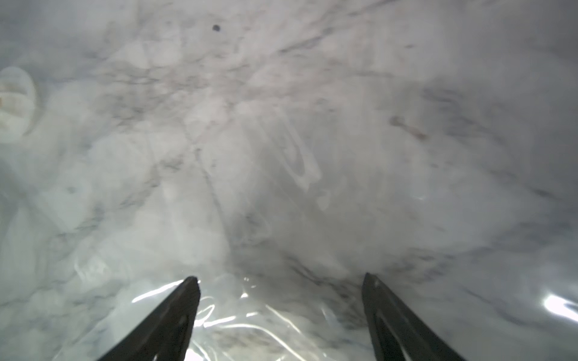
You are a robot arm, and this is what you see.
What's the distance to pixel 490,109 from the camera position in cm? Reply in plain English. Close to 8.9 cm.
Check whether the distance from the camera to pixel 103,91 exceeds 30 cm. No.
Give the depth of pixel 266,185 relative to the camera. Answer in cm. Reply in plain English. Roughly 10.9 cm.
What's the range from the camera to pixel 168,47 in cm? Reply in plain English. Pixel 168,47 sits about 12.9 cm away.
